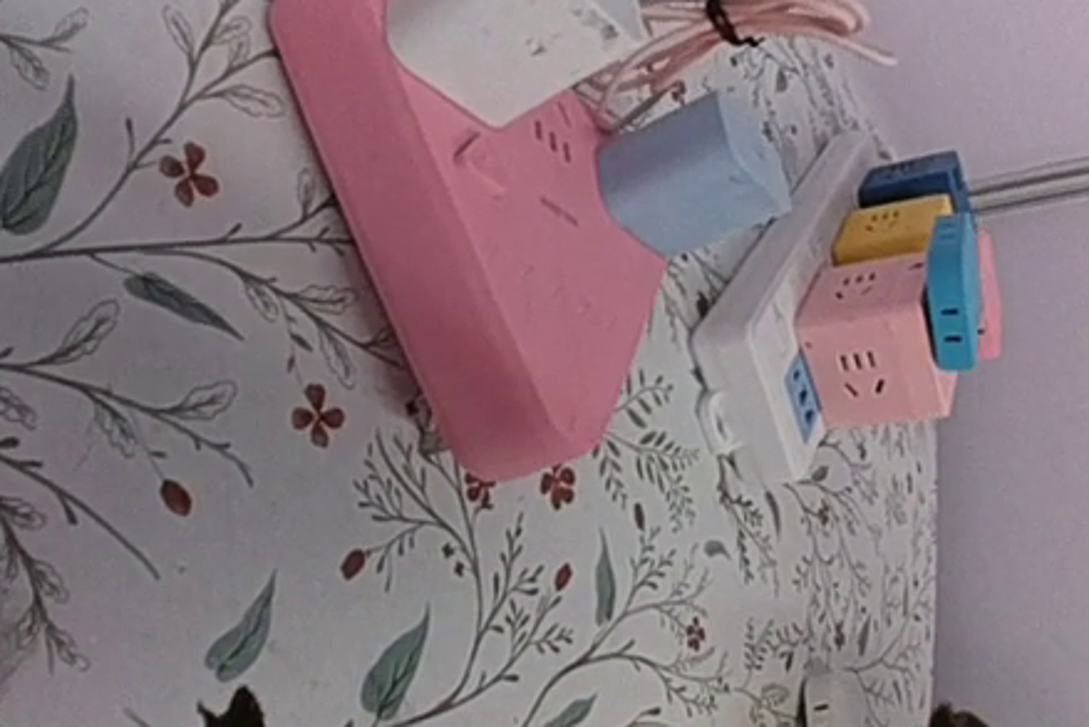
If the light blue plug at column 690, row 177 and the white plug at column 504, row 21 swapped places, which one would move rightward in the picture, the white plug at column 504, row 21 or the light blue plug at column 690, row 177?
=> the white plug
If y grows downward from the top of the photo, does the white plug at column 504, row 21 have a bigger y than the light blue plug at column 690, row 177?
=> no
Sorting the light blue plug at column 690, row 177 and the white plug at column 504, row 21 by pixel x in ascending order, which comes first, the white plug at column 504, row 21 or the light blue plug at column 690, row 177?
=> the white plug
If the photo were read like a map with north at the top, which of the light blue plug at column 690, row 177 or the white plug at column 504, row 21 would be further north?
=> the white plug
